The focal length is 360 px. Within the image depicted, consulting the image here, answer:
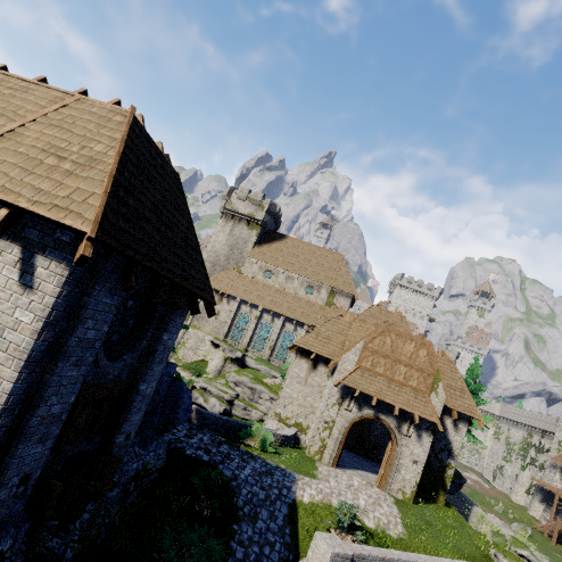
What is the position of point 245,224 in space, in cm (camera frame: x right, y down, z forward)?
(-511, -785, 5092)

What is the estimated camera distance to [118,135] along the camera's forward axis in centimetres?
754

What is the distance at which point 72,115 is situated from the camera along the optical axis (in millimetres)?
7955

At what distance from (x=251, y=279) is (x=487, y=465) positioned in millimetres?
71677

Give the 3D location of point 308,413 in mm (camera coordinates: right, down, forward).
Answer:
(1875, 9146, 25063)

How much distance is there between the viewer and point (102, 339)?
7.76 meters

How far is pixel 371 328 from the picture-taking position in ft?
86.1

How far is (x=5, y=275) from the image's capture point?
6.09 m

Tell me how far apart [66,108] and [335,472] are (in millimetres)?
20963

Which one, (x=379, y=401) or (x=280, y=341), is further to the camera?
(x=280, y=341)

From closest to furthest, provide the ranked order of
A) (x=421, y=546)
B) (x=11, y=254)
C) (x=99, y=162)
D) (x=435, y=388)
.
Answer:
(x=11, y=254) → (x=99, y=162) → (x=421, y=546) → (x=435, y=388)

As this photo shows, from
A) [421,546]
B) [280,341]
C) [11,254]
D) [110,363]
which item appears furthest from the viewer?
[280,341]

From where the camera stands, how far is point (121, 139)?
291 inches

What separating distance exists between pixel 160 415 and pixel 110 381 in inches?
206

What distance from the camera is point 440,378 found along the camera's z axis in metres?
22.0

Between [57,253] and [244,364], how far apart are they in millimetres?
34573

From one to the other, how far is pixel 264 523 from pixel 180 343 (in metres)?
32.8

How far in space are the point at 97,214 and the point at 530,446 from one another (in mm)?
86047

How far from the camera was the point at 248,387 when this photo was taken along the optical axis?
30.0 metres

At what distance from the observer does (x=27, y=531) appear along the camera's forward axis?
6.90 m

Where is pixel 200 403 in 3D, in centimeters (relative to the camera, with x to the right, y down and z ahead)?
(-626, 950, 2790)

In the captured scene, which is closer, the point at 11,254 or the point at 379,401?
the point at 11,254
